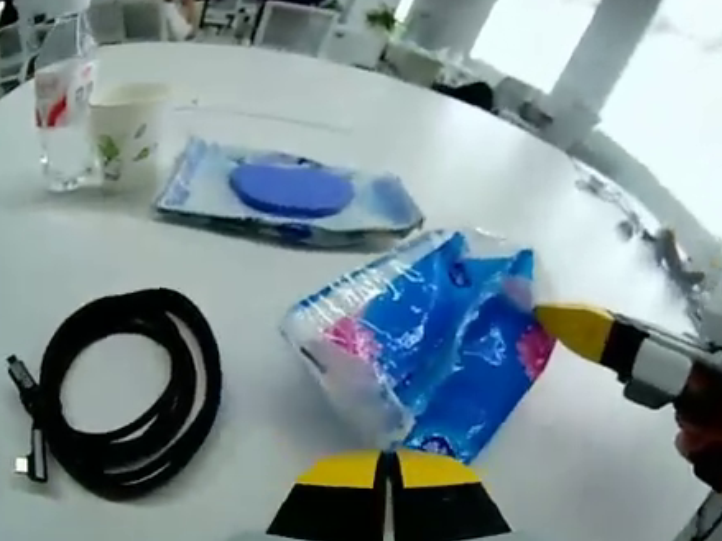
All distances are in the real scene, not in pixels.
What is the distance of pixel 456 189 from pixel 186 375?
38.2 cm

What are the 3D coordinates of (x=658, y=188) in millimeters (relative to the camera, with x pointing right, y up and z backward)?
(1899, 592, -1599)

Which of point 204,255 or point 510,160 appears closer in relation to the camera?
point 204,255

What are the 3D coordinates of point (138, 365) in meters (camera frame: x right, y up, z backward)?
(-0.118, -0.047, -0.151)

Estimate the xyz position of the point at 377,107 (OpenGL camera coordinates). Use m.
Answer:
(0.028, 0.311, -0.614)

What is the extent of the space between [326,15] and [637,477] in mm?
2309

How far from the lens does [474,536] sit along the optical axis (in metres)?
0.056

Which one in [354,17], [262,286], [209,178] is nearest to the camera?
[262,286]

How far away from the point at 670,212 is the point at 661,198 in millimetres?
119

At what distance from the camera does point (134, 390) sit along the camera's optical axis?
141mm

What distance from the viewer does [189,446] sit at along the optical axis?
127 mm

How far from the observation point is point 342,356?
0.419 feet

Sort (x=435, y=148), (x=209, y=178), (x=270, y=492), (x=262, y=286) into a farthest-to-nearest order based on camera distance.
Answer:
(x=435, y=148) > (x=209, y=178) > (x=262, y=286) > (x=270, y=492)

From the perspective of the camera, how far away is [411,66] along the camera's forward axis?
3.008 meters

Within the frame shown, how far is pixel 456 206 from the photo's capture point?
1.290ft

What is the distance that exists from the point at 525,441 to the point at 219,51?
0.972 metres

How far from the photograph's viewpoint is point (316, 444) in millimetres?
154

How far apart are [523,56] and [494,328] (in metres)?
3.828

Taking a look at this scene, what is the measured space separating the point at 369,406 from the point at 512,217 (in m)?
0.386

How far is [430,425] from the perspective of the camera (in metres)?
0.139

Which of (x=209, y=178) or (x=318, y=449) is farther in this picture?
(x=209, y=178)

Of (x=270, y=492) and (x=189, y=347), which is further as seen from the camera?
(x=189, y=347)

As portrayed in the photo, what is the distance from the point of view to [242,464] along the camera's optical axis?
0.444ft
